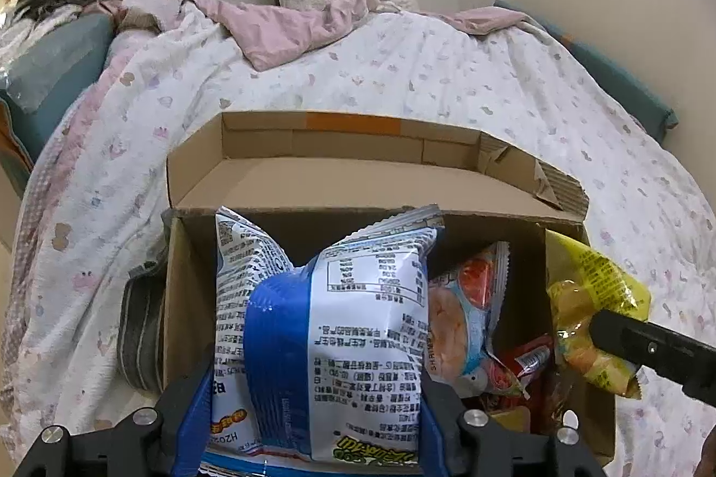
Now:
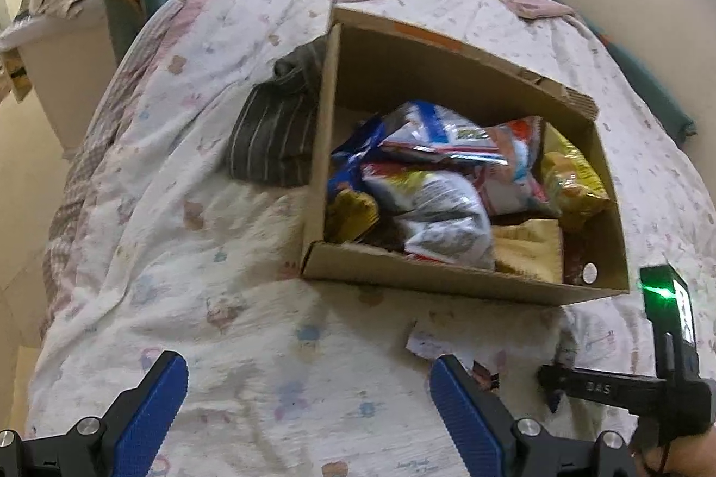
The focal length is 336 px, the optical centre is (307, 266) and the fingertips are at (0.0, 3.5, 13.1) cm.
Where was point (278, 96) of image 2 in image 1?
[158, 287]
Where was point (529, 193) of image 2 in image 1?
[484, 386]
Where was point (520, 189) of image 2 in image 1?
[471, 383]
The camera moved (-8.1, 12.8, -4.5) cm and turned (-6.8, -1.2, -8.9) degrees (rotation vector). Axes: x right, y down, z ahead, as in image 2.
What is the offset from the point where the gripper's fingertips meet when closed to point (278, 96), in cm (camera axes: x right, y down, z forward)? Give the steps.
In image 1: (158, 287)
Lens distortion: too large to triangulate
Depth by eye ≈ 28.3 cm
Right of the camera ≈ -2.7 cm
Down from the camera ≈ -15.8 cm
Offset = (right, down, depth) - fingertips = (-2.7, -15.8, 28.3) - (0.0, 3.5, 13.1) = (-2.7, -19.3, 15.2) cm
Between the fingers? no
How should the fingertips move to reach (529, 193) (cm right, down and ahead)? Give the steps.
In image 1: (484, 386)
Lens distortion: too large to triangulate
Depth by eye ≈ 22.7 cm
Right of the camera ≈ 18.2 cm
Down from the camera ≈ -6.0 cm
Offset = (right, down, depth) - fingertips = (18.2, -6.0, 22.7) - (0.0, 3.5, 13.1) = (18.2, -9.5, 9.6) cm
Between the fingers? no
